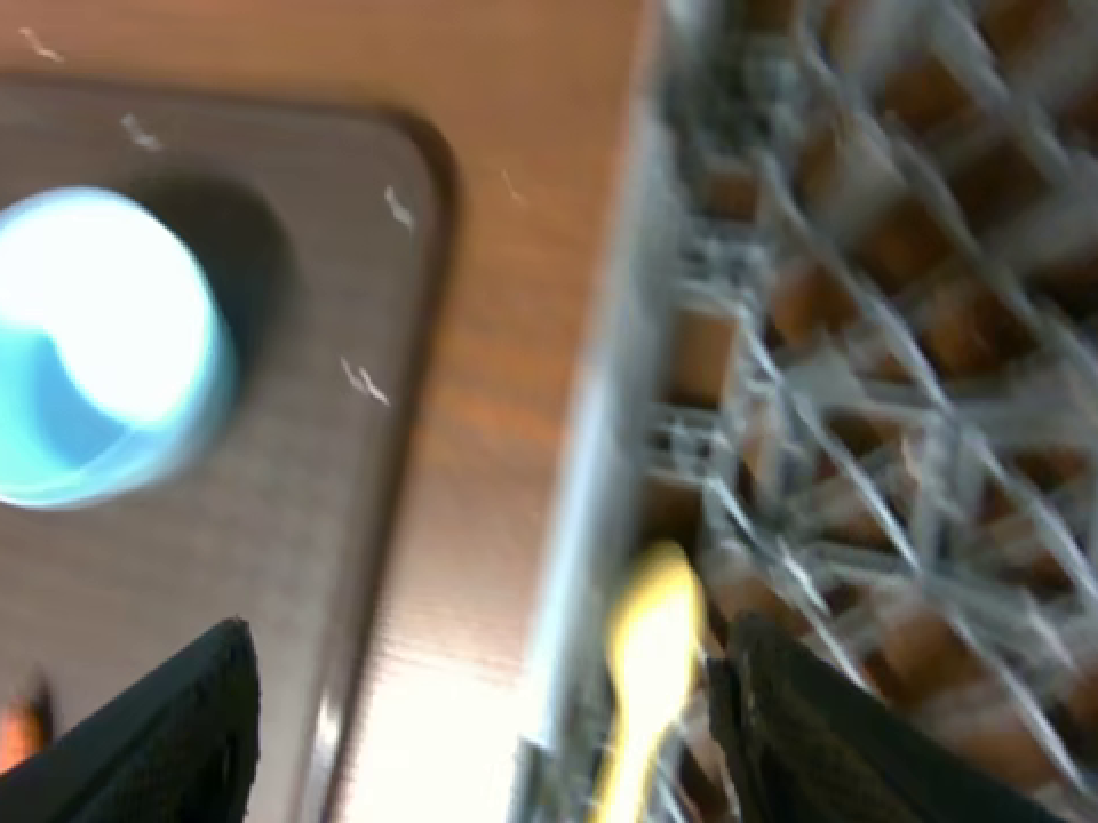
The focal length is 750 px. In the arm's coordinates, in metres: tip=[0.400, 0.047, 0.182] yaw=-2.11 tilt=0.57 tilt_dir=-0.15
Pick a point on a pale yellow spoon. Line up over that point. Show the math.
Pale yellow spoon: at (657, 616)
Spot straight below the gripper: (566, 584)
Error right in the image ≈ 0.021 m
Error up in the image ≈ -0.017 m
Image right, in the arm's axes = (cos(yaw), sin(yaw)) = (cos(-2.11), sin(-2.11)) = (-0.513, -0.858)
Image up, in the arm's axes = (-sin(yaw), cos(yaw)) = (0.858, -0.513)
Move = error right × image right + error up × image up = 0.021 × (-0.513, -0.858) + (-0.017) × (0.858, -0.513) = (-0.025, -0.009) m
Target = tip + move = (0.400, 0.047) + (-0.025, -0.009) = (0.375, 0.038) m
Length of the move = √((-0.025)² + (-0.009)²) = 0.027 m
Lined up before moving (within 0.02 m)? 0.027 ≥ 0.02, so no
